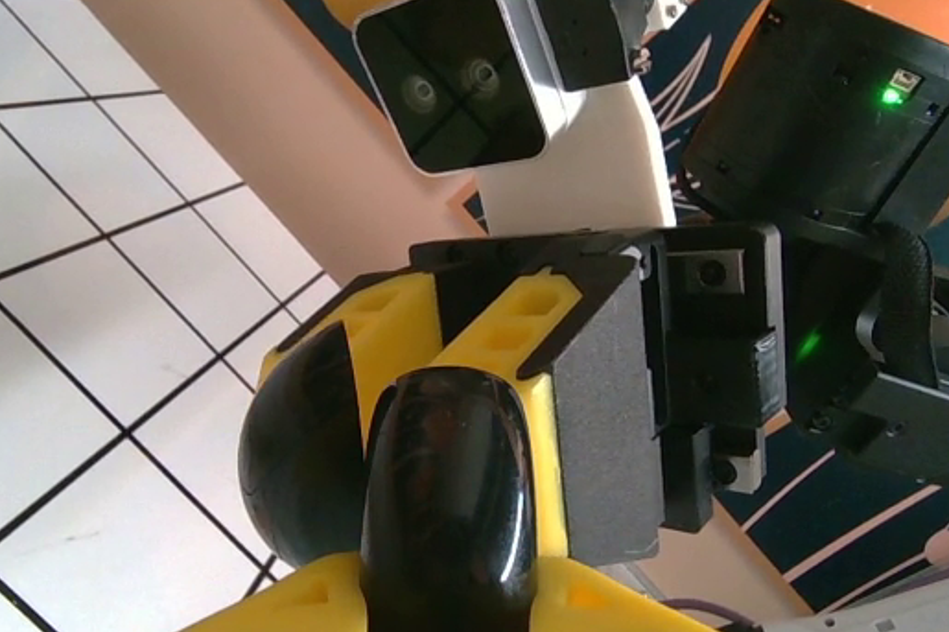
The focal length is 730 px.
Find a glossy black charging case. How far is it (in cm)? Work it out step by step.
Position in the image: (445, 570)
Endpoints: (362, 558), (537, 558)
Apparent size = 537 - 362 = 175 px
Actual size ≈ 1.8 cm
Depth = focal length × actual size / apparent size = 730 × 1.8 / 175 = 7.5 cm
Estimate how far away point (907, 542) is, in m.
0.674
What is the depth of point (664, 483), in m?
0.165
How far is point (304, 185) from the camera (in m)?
0.685
